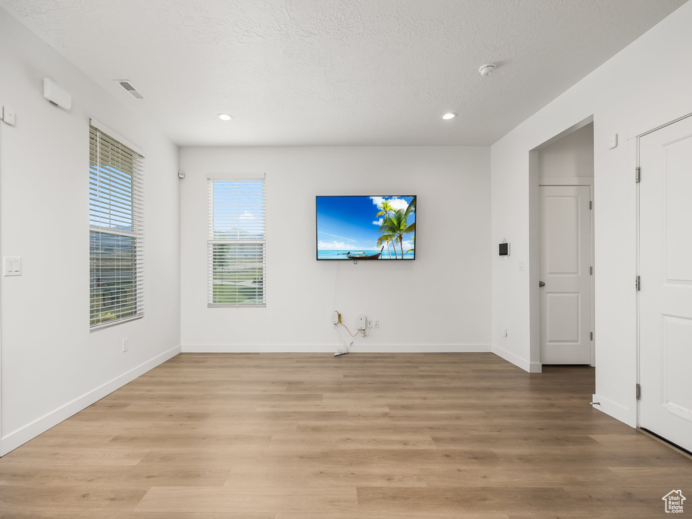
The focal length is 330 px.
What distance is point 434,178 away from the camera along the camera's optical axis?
4.64 meters

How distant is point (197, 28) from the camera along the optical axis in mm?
2250

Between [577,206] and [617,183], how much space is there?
4.94ft

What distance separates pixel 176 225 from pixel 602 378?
4.92 meters

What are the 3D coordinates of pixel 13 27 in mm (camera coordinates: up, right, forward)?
(1499, -2145, 2160)

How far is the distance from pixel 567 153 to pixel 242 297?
4.42 meters

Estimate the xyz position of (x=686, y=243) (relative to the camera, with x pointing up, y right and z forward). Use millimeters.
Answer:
(98, 2104, 2064)

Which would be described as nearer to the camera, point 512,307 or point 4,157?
point 4,157

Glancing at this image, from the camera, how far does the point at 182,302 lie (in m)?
4.60

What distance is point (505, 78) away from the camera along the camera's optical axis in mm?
2893

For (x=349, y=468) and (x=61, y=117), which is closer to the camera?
(x=349, y=468)

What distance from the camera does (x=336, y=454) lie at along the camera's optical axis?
2.07 meters

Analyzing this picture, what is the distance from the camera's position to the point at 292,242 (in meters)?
4.61

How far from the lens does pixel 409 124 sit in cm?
388

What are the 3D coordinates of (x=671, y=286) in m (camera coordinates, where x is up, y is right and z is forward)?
(-0.18, 2.10, 2.16)

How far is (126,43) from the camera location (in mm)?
2406

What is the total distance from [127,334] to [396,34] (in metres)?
3.61

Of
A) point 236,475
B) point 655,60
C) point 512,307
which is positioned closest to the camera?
point 236,475

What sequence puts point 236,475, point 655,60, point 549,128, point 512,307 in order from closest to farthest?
point 236,475 < point 655,60 < point 549,128 < point 512,307

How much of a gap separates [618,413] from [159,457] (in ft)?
10.7

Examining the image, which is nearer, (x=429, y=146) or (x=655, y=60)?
(x=655, y=60)

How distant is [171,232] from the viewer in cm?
434

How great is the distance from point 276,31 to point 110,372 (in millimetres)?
3234
